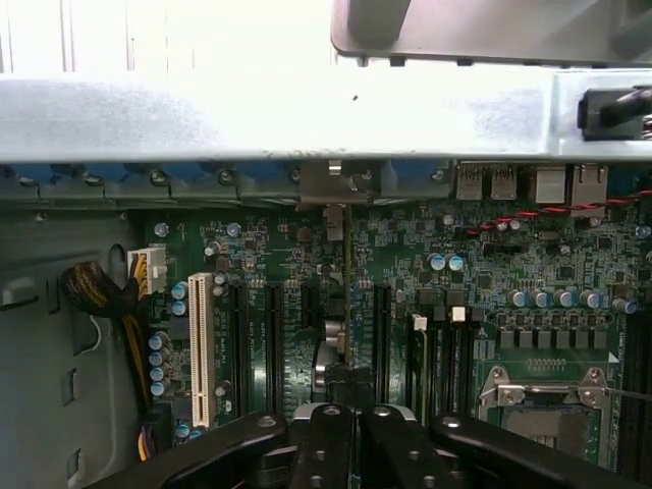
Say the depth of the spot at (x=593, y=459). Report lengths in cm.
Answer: 23.2 centimeters
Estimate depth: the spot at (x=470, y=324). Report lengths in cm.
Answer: 21.8 centimeters
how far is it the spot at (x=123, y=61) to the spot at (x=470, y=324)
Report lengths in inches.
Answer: 9.8 inches
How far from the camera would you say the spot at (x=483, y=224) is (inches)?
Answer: 7.9 inches
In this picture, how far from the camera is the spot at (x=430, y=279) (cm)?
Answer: 22.7 centimeters
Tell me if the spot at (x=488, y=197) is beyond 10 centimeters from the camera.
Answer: yes
